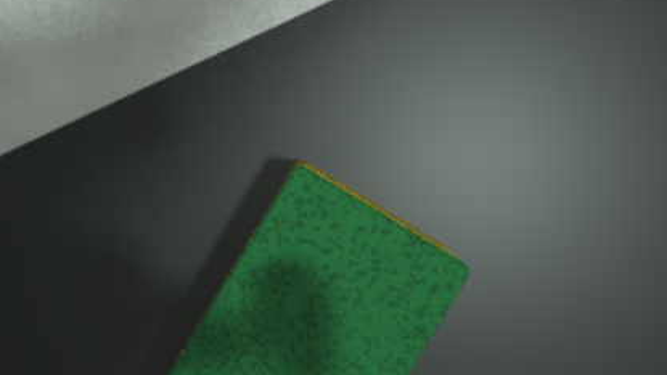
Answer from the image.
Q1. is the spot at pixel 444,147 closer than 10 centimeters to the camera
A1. No

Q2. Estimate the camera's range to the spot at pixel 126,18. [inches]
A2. 9.0 inches

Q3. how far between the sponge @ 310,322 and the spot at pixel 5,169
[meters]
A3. 0.131 meters

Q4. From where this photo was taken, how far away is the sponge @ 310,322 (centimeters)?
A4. 20.2 centimeters

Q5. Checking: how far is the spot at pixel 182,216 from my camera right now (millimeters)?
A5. 235 millimeters

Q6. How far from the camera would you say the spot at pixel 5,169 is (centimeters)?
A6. 23.1 centimeters

